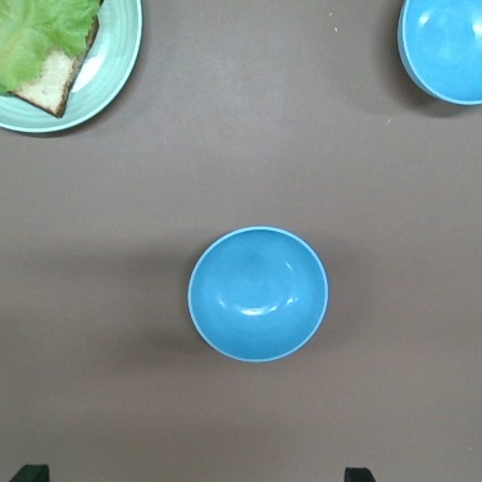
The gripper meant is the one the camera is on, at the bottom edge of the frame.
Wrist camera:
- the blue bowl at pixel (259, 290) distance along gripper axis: 0.36 m
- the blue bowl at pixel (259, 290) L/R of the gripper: right
